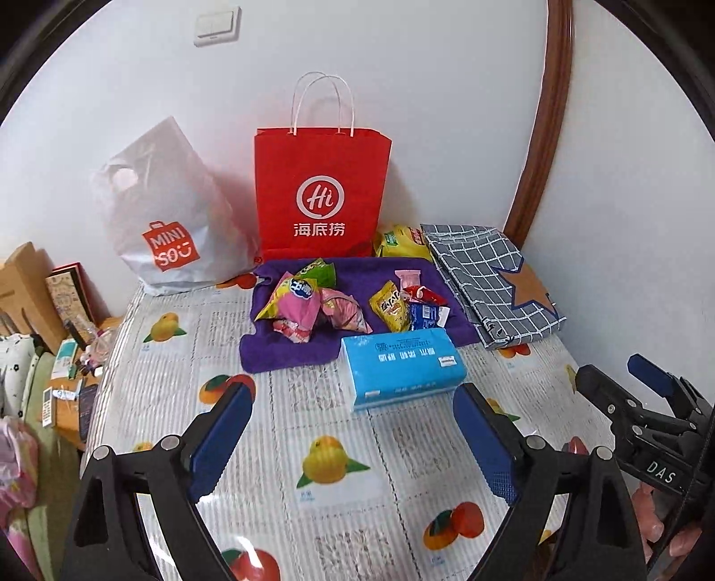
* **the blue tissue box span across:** 8.9 centimetres.
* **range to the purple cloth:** 36.3 centimetres.
